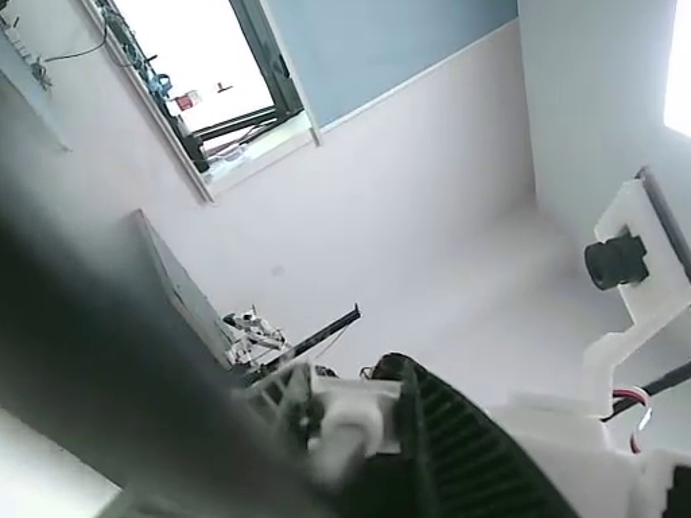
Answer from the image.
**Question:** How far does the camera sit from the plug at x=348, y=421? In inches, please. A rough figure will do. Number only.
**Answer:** 5

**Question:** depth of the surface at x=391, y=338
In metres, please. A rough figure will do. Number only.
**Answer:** 3.09

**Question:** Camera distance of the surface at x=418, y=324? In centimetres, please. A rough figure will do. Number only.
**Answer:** 310

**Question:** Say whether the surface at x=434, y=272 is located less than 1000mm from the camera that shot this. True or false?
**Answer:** False

